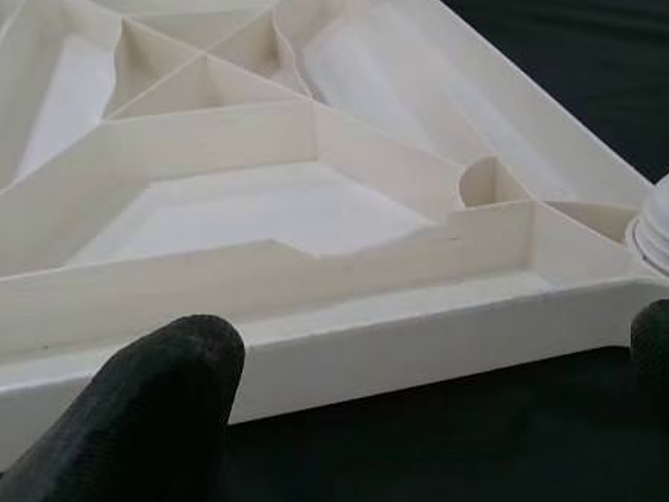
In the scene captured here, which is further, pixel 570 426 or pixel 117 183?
pixel 117 183

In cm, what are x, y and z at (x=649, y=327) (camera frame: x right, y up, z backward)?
(4.8, -1.2, -9.1)

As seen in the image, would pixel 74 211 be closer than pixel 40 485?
No

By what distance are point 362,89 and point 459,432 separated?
0.817 ft

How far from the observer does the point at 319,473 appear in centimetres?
18.4

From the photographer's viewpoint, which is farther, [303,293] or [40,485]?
[303,293]

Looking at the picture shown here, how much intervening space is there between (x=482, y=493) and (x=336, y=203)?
146 millimetres

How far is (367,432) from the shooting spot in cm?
19.4

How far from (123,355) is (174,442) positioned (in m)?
0.013

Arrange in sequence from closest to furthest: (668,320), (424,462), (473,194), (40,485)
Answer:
(40,485) < (668,320) < (424,462) < (473,194)

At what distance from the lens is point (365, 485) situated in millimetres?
182

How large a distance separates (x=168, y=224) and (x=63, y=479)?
0.216m

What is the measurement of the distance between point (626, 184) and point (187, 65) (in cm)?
22.5

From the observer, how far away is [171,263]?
0.654 ft

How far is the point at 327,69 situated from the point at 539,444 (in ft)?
0.965

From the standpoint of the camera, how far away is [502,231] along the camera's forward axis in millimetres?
224

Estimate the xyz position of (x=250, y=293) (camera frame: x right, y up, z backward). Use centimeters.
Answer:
(-2.8, -1.4, -21.2)

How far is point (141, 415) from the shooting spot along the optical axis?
0.235 feet

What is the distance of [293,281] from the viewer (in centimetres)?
21.2

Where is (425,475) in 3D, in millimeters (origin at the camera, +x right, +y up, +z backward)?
(27, -67, -184)

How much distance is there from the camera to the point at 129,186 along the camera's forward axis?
0.293m

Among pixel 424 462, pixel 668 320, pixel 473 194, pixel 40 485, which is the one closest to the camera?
pixel 40 485

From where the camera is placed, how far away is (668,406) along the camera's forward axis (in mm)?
85
